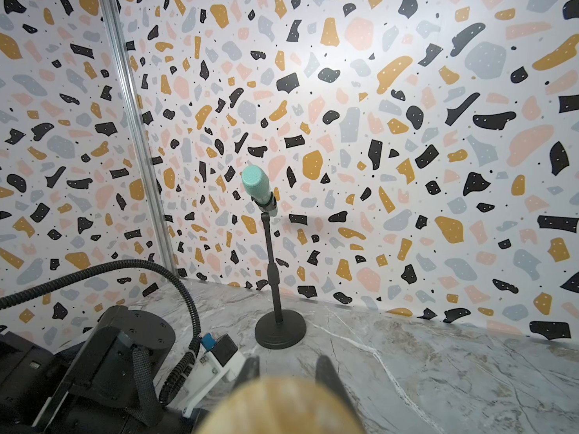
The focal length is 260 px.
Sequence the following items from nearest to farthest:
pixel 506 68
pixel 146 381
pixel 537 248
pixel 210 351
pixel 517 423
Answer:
1. pixel 146 381
2. pixel 210 351
3. pixel 517 423
4. pixel 506 68
5. pixel 537 248

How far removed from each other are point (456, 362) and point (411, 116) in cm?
43.3

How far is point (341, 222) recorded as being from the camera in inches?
25.52

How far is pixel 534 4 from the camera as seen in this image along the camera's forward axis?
0.419 m

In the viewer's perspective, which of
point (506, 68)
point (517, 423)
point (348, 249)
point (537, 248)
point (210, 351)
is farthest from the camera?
point (348, 249)

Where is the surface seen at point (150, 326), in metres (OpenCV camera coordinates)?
(-0.140, 0.102, 0.263)

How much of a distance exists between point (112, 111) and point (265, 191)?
0.647 metres

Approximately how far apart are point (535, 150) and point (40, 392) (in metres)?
0.722

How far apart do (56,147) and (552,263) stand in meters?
1.133

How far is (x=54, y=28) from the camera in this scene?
0.684 m

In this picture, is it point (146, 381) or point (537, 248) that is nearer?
point (146, 381)

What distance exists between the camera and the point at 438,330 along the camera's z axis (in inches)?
21.18

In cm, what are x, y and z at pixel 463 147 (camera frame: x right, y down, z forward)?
(32.9, -12.2, 50.2)

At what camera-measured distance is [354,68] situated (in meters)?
0.557

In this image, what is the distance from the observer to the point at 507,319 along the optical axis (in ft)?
1.743

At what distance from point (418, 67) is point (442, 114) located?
0.096m

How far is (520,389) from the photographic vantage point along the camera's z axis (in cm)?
40.0

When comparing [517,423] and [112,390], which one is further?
[517,423]

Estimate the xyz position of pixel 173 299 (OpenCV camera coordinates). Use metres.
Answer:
(-0.349, 0.232, 0.790)

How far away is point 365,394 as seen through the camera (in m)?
0.420

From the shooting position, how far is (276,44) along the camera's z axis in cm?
61.7

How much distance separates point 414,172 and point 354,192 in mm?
132

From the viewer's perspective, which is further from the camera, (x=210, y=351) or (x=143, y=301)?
(x=143, y=301)
